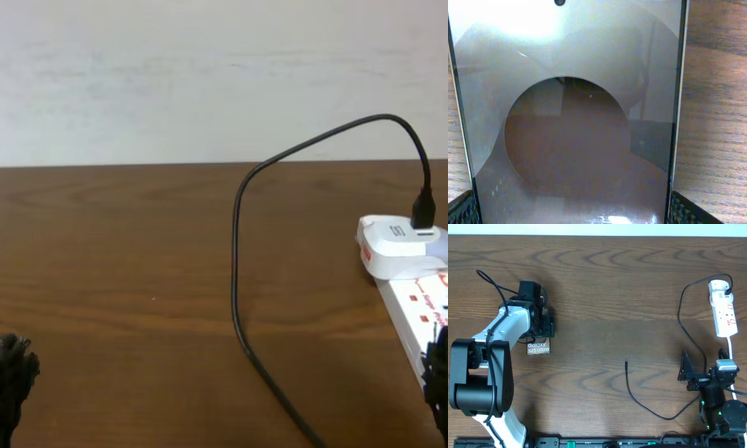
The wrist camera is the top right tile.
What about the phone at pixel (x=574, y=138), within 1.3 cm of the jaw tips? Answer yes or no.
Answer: No.
